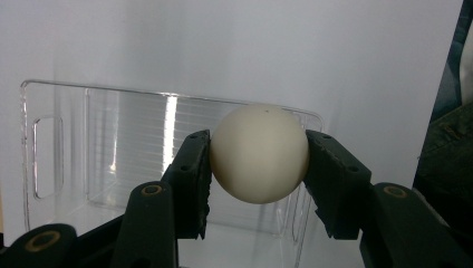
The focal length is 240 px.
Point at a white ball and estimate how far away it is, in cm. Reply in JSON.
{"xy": [258, 142], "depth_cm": 7.6}
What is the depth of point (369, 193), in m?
0.061
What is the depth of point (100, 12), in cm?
26.7
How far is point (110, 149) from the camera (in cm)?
29.7
